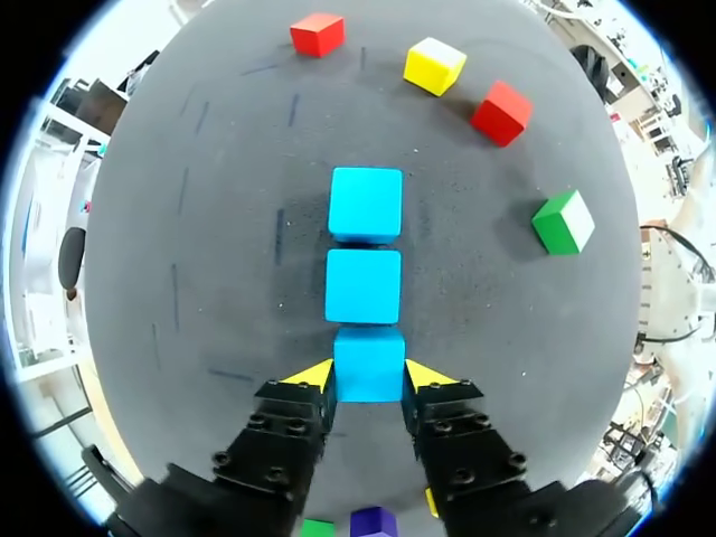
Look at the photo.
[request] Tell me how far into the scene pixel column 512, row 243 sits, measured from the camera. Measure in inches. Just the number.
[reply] 5.0
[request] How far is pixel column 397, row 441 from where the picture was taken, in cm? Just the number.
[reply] 12.5
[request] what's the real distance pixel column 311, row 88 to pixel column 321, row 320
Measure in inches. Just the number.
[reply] 6.2
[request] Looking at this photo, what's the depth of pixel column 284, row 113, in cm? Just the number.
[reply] 12.5
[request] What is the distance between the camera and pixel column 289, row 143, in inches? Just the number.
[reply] 4.9
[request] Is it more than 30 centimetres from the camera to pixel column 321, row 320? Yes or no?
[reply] No
